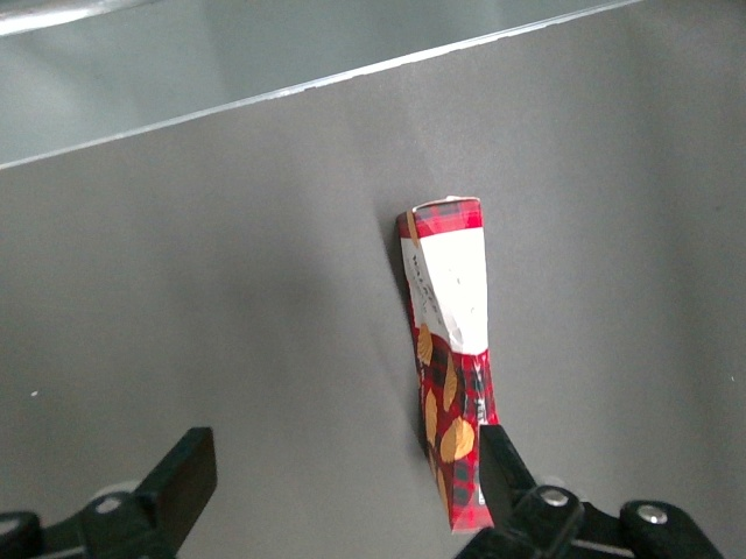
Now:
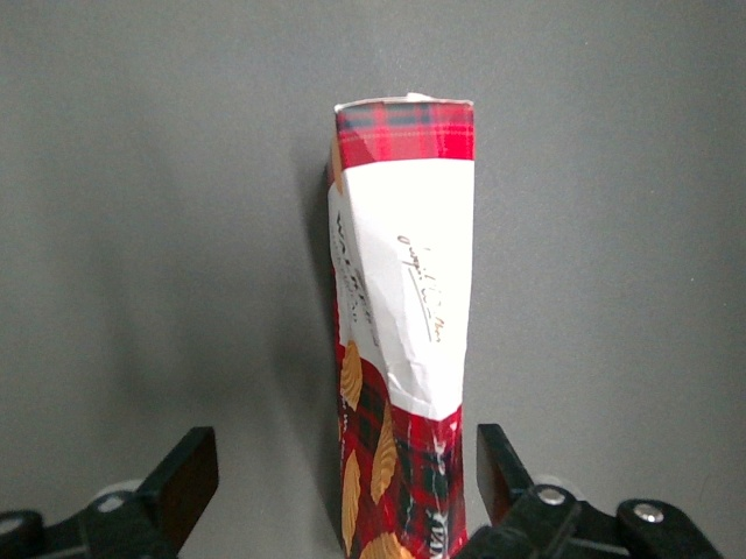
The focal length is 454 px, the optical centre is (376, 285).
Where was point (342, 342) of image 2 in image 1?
[416, 326]
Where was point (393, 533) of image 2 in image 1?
[458, 417]
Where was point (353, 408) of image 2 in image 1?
[427, 364]
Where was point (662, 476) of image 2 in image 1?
[638, 400]
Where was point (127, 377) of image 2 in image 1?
[288, 356]
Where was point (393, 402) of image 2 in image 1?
[453, 350]
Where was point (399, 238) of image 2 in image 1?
[449, 270]
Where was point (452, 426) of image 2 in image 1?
[483, 358]
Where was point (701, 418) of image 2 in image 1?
[662, 359]
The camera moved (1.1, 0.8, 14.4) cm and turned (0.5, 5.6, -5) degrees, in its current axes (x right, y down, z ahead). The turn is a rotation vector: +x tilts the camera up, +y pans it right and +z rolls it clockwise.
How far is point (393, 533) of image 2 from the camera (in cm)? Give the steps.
Same point in image 1: (458, 417)
Lens distortion: small
With the camera's turn undone = (458, 417) rotated by (-0.5, -5.6, 5) degrees = (401, 424)
Parallax in y = 424 − 533 = -109 px
Pixels from centre = 424 − 285 = 139 px
Depth = (focal length × move down − pixels from centre × move ahead) / parallax = (454 × 0.8 − 139 × 14.4) / (-109) = (363.2 − 2001.6) / (-109) = -1638.4 / (-109) = 15.0 cm
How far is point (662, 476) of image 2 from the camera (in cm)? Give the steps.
Same point in image 1: (638, 400)
Lens distortion: small
With the camera's turn undone = (638, 400) rotated by (-0.5, -5.6, 5) degrees = (572, 418)
Parallax in x = 572 − 662 = -90 px
Pixels from centre = 572 − 376 = 196 px
Depth = (focal length × move right − pixels from centre × move ahead) / parallax = (454 × 1.1 − 196 × 14.4) / (-90) = (499.4 − 2822.4) / (-90) = -2323 / (-90) = 25.8 cm
